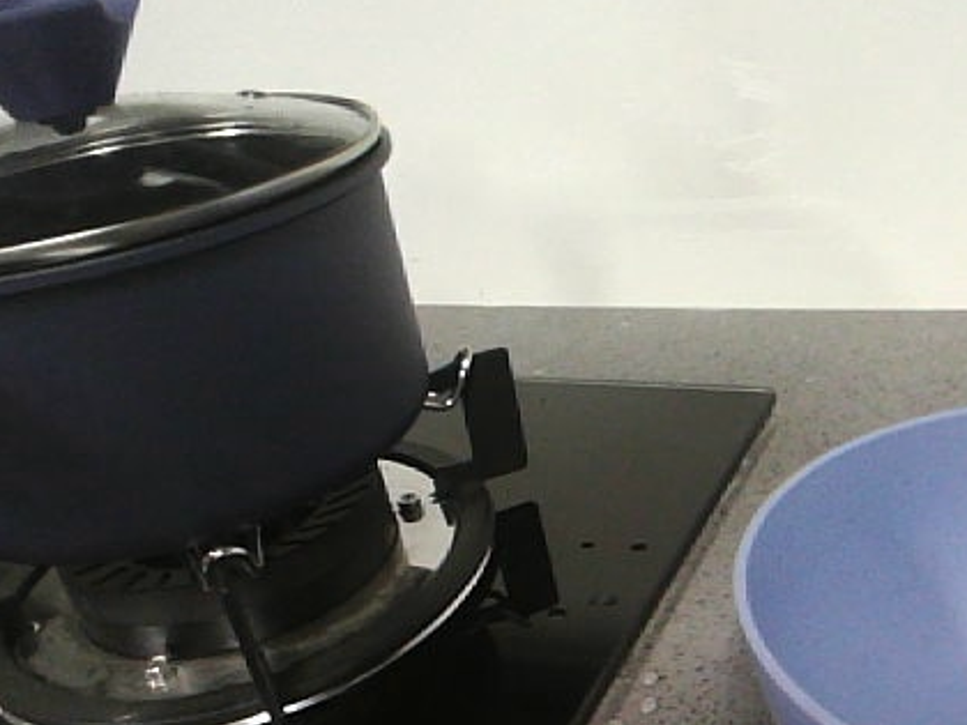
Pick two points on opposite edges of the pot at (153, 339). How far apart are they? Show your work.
Physical size ≈ 13.3 cm
Opposite edges: (106, 109), (180, 547)
Size in the image = sqrt((180 - 106)^2 + (547 - 109)^2) = 444 px
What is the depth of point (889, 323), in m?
0.538
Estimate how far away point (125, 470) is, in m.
0.290
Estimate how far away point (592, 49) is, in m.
0.539
